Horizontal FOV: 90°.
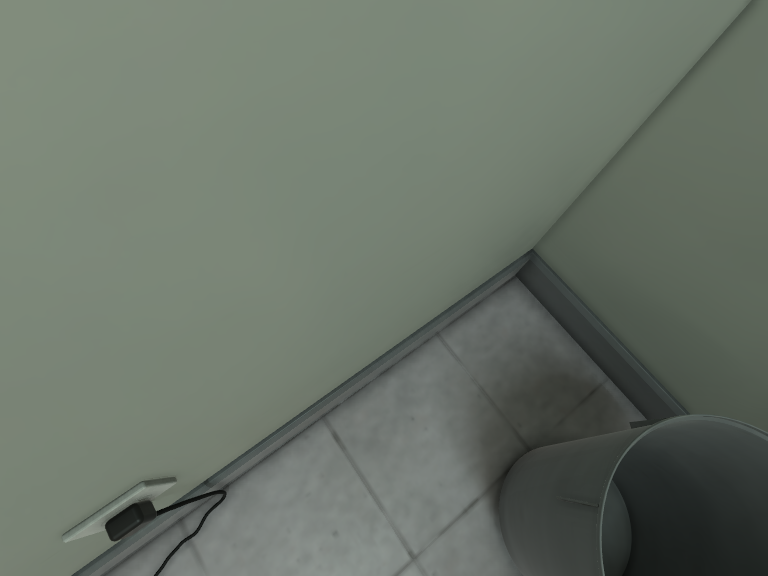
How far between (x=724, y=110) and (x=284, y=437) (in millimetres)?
804

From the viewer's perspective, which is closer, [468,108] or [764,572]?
[468,108]

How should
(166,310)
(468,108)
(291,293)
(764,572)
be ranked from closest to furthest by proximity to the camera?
(166,310) < (468,108) < (291,293) < (764,572)

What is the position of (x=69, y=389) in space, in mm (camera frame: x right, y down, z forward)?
(-159, 51, 196)

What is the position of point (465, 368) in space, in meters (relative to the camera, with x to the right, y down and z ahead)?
(0.179, 0.177, 0.850)

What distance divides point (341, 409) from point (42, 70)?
0.77 metres

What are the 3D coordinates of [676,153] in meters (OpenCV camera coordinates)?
(0.398, -0.183, 0.525)

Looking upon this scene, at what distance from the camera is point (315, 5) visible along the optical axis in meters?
0.12

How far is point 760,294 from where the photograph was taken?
0.53 meters

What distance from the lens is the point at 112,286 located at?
0.16 metres

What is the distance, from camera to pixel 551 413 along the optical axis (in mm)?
826

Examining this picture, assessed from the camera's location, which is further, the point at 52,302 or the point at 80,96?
the point at 52,302

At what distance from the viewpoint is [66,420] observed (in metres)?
0.22

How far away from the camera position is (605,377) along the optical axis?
2.845 ft

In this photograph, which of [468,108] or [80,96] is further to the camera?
[468,108]

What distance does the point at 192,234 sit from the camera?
162 millimetres

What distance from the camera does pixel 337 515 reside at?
72.1 cm

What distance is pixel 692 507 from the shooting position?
2.045 feet

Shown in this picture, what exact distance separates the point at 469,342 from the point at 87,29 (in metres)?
0.85

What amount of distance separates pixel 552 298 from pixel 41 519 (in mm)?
888

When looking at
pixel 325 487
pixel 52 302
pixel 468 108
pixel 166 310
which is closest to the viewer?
pixel 52 302

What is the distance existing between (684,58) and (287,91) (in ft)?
1.58

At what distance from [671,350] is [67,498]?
876 millimetres
